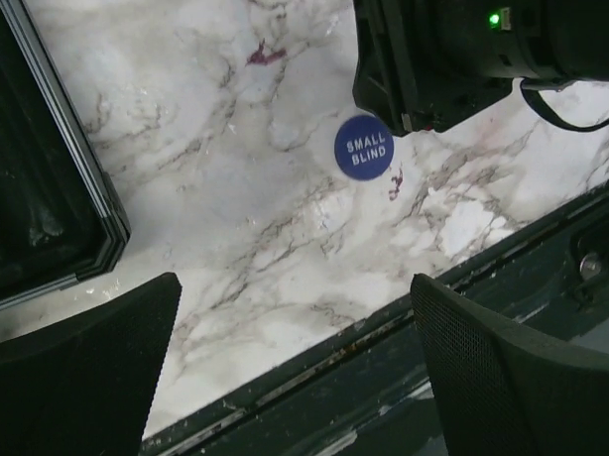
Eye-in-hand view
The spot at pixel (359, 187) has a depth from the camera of 11.6 inches.
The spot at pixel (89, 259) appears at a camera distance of 7.8 inches.
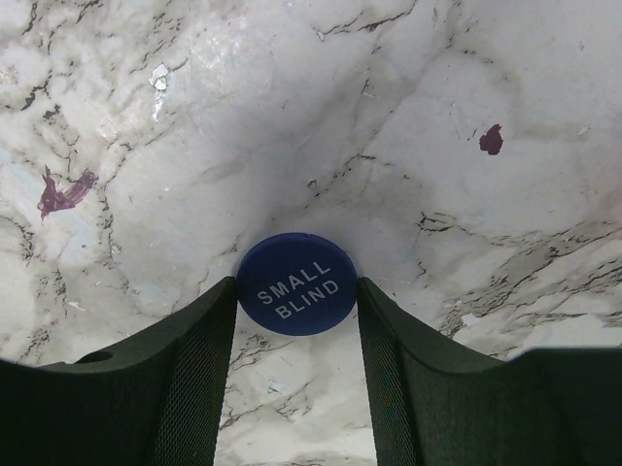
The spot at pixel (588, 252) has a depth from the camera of 5.7 inches.
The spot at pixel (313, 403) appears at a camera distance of 7.4 inches.
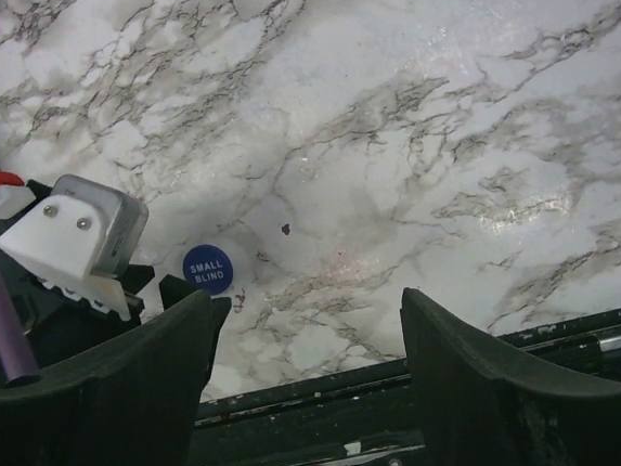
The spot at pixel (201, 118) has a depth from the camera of 14.1 inches.
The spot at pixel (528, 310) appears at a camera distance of 13.1 inches.
